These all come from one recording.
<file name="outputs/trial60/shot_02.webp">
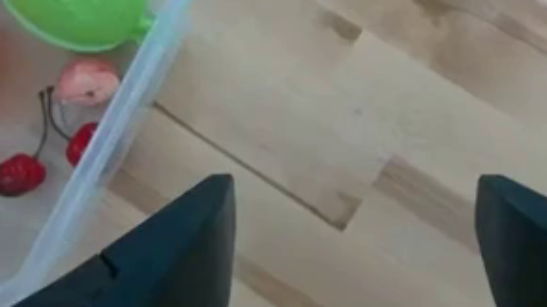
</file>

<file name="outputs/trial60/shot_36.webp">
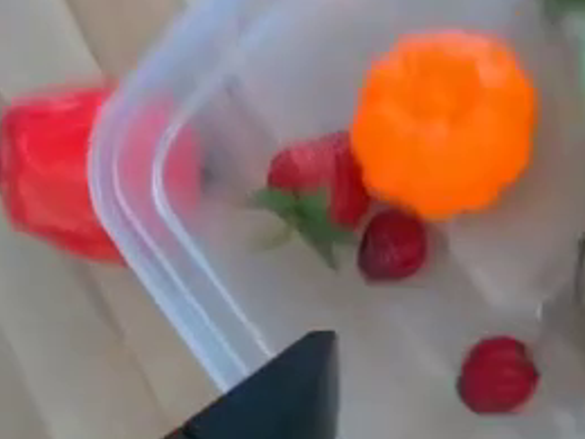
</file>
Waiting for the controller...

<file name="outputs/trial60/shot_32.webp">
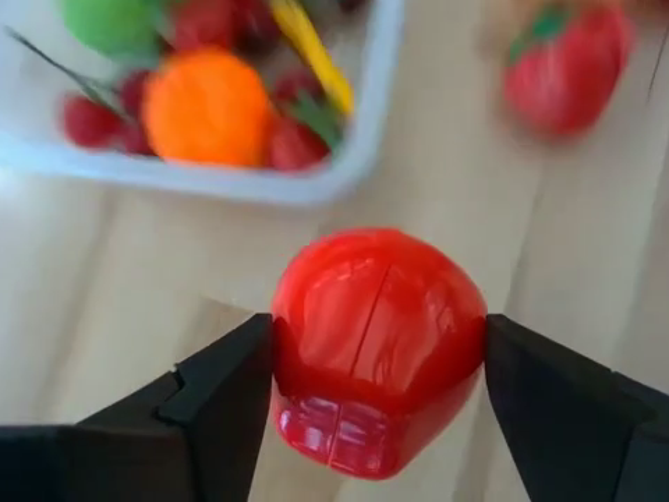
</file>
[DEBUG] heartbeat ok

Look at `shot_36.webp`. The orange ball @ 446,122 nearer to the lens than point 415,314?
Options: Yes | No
Yes

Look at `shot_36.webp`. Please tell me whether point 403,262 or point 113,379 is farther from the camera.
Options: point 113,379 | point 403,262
point 113,379

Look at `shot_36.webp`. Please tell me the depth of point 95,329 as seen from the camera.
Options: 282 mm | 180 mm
282 mm

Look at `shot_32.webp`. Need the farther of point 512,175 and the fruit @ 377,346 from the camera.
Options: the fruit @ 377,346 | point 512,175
point 512,175

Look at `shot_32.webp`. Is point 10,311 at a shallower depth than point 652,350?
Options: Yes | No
No

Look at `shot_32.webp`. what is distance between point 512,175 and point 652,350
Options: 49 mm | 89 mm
89 mm

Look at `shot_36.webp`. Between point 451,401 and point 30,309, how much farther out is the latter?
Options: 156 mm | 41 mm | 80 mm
80 mm

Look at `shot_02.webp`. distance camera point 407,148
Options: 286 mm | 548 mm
286 mm

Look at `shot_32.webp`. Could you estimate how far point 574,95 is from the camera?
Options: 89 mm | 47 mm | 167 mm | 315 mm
167 mm

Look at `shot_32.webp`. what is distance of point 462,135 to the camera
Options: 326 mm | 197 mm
197 mm

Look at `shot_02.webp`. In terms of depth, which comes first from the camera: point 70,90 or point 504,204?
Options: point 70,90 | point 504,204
point 504,204

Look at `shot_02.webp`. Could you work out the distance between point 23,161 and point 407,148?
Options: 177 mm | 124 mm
177 mm

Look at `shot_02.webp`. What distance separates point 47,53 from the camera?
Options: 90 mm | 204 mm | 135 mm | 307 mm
307 mm

